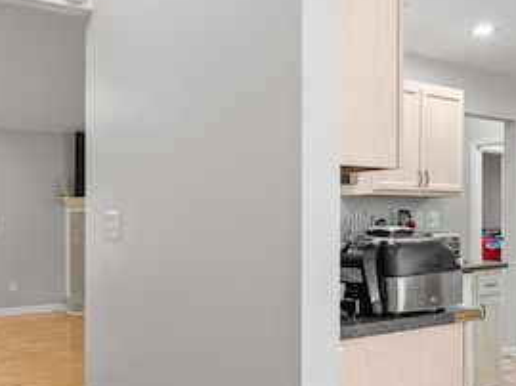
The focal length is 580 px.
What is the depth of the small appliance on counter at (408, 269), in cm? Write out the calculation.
Endpoints: (339, 273), (462, 273)
Real size ~ 40.1 cm
Apparent size = 462 - 339 = 123 px
Distance from the camera = focal length * real size / apparent size = 580 * 40.1 / 123 = 189.1 cm
